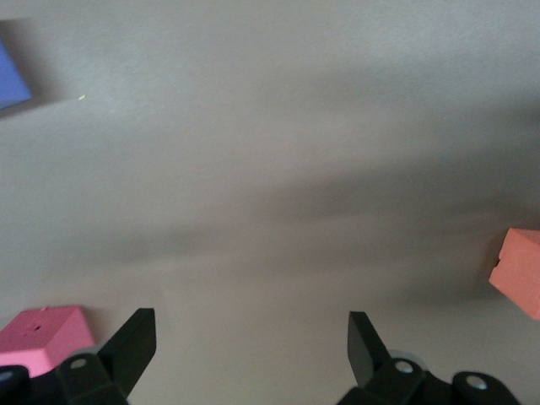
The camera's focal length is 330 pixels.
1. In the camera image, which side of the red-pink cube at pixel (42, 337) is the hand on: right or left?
right
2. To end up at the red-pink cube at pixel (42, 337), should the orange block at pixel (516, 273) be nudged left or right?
left
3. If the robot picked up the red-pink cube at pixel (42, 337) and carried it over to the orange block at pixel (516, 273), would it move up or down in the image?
up
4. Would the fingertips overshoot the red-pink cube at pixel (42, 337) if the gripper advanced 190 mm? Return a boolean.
true
